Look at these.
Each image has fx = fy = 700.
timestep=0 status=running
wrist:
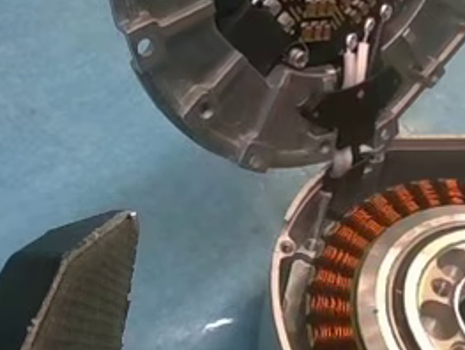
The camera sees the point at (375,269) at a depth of 5 inches.
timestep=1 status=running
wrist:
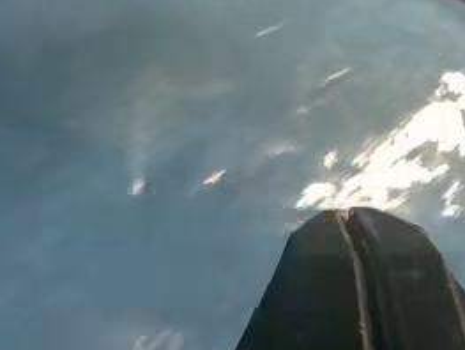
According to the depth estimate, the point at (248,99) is 11 inches from the camera.
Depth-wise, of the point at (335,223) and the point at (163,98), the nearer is the point at (335,223).
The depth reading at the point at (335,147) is 12 inches.
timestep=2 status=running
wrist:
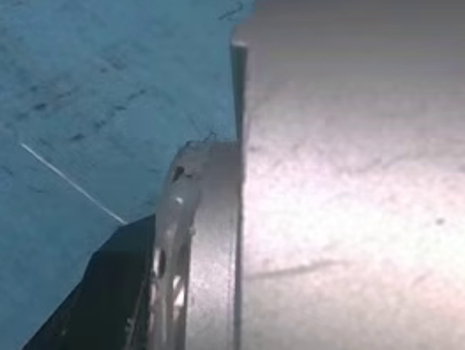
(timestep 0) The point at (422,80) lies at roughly 6 inches from the camera.
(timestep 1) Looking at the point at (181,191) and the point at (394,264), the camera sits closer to the point at (394,264).
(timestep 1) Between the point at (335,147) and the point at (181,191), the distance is 4 inches.
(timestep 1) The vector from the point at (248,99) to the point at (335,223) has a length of 8 inches.
